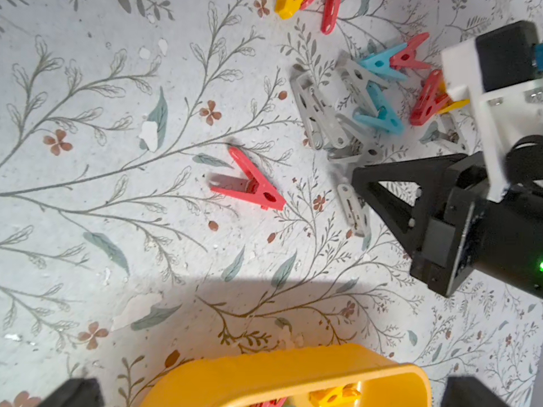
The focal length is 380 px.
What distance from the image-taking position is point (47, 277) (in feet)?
0.662

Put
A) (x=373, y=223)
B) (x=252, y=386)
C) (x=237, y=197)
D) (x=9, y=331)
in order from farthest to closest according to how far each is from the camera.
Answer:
(x=373, y=223) > (x=237, y=197) > (x=252, y=386) > (x=9, y=331)

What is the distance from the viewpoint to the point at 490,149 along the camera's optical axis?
0.686ft

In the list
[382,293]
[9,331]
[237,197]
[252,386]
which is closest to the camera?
[9,331]

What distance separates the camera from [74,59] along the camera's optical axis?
19.1 centimetres

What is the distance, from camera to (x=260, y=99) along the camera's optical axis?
256 millimetres

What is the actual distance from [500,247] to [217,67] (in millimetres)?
201

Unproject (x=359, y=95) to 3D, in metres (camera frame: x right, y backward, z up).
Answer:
(0.070, -0.296, 0.081)

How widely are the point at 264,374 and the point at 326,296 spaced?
0.324ft

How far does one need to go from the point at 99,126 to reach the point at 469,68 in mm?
204

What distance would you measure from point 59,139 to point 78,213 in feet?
0.123

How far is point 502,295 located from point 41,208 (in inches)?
22.19

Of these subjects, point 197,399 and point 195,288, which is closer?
point 197,399

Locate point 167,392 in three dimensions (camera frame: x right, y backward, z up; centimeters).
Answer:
(-6.0, -22.5, -10.2)

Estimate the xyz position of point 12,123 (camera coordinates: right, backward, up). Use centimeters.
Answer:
(-12.3, -18.1, 3.6)

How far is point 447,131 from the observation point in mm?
389

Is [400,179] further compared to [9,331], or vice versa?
[400,179]

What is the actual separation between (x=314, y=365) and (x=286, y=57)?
0.674ft

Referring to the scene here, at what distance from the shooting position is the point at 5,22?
0.173 metres

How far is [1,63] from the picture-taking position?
17.5 centimetres

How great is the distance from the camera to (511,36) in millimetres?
189

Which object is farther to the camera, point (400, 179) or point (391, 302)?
point (391, 302)

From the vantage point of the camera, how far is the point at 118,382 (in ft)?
0.762
